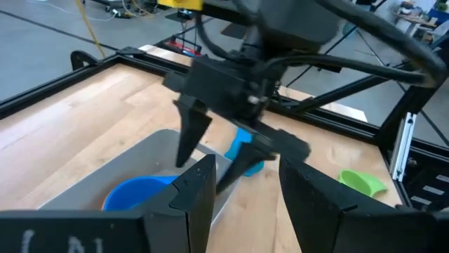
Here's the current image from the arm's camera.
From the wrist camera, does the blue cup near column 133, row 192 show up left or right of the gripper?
left
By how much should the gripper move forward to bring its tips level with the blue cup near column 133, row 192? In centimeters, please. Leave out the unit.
13.4
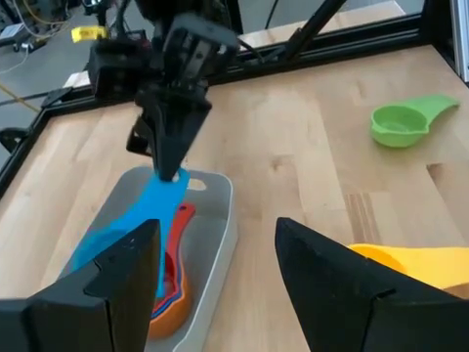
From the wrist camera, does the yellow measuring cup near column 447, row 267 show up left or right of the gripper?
right
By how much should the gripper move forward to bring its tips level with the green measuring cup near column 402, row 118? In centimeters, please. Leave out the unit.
28.8
